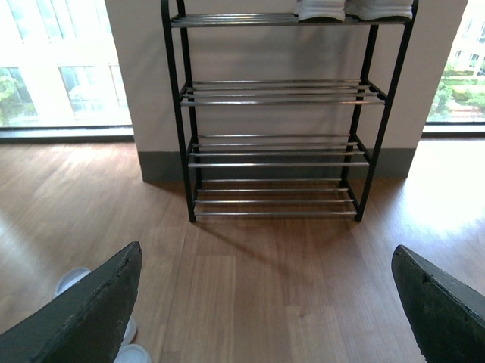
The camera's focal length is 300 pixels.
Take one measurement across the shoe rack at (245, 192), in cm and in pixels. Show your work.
Actual span: about 50.3 cm
Edge pixels: (174, 110), (390, 110)
Apparent span = 390 - 174 = 216 px
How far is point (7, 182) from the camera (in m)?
1.066
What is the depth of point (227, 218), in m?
0.902
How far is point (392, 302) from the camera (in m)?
0.654
